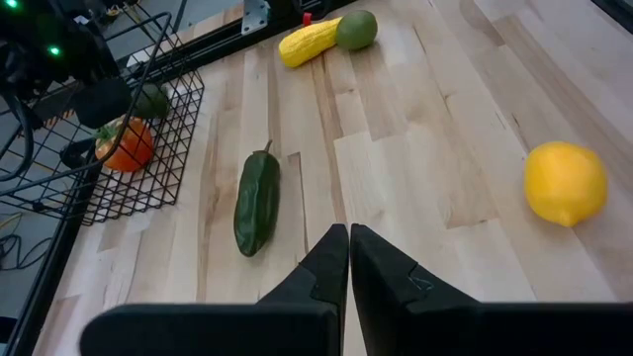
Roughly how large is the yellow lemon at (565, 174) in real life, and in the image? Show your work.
True size: about 6.2 cm
Endpoints: (565, 142), (565, 225)
Size in pixels = 225 - 142 = 83 px
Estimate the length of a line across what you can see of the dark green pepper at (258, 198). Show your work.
True size: about 4.4 cm
Endpoints: (238, 195), (278, 201)
Size in pixels = sqrt((278 - 238)^2 + (201 - 195)^2) = 40 px
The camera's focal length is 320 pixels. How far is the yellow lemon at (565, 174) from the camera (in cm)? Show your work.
Distance = focal length * true size / size in pixels = 320 * 6.2 / 83 = 23.9 cm
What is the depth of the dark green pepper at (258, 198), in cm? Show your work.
Distance = focal length * true size / size in pixels = 320 * 4.4 / 40 = 35.2 cm
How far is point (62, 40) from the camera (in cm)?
34.4
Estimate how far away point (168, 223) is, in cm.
41.2
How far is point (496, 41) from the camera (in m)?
0.376
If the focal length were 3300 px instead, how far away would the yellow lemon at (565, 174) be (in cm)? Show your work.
Distance = focal length * true size / size in pixels = 3300 * 6.2 / 83 = 246.5 cm
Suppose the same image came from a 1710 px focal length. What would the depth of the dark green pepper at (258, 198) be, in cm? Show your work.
Distance = focal length * true size / size in pixels = 1710 * 4.4 / 40 = 188.1 cm
